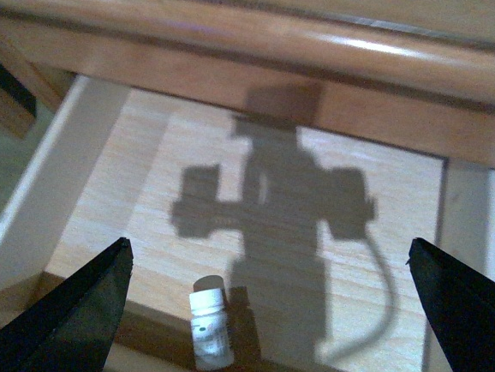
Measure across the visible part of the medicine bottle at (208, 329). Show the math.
True span ~ 2.7 cm
Edge pixels: (192, 332), (227, 327)
Span in pixels = sqrt((227 - 192)**2 + (332 - 327)**2) = 35 px
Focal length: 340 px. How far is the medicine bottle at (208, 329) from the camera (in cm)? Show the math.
Distance from the camera = focal length * true span / span in pixels = 340 * 2.7 / 35 = 26.2 cm
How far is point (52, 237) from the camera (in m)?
0.304
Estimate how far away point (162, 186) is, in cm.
33.2
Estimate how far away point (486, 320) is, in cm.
7.3
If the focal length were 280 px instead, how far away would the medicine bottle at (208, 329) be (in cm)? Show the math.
Distance from the camera = focal length * true span / span in pixels = 280 * 2.7 / 35 = 21.6 cm
